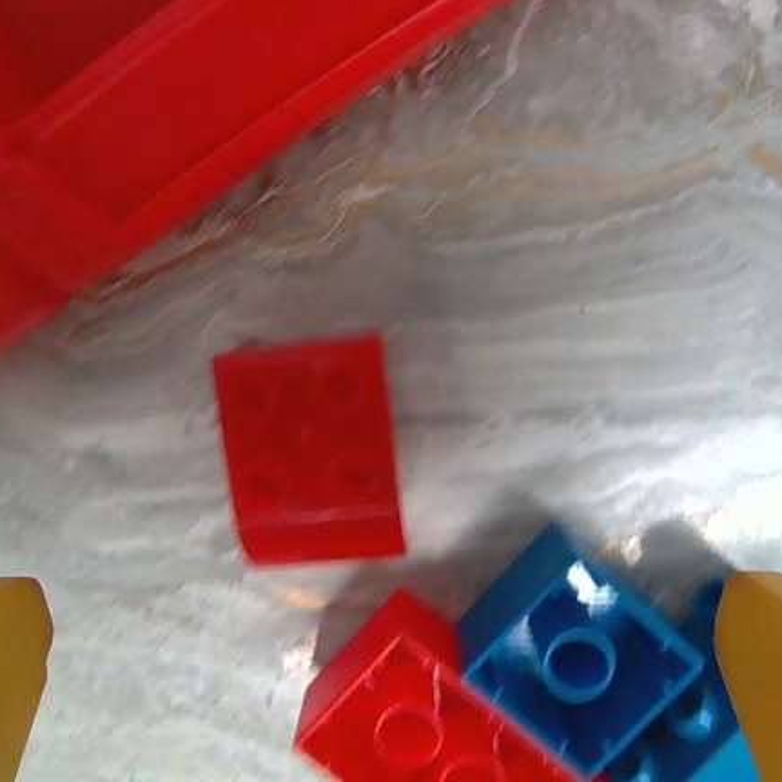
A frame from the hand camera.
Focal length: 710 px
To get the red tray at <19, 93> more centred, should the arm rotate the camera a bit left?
yes
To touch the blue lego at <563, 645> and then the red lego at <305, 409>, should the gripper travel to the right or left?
left
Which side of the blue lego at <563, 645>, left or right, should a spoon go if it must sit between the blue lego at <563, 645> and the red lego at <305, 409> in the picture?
left
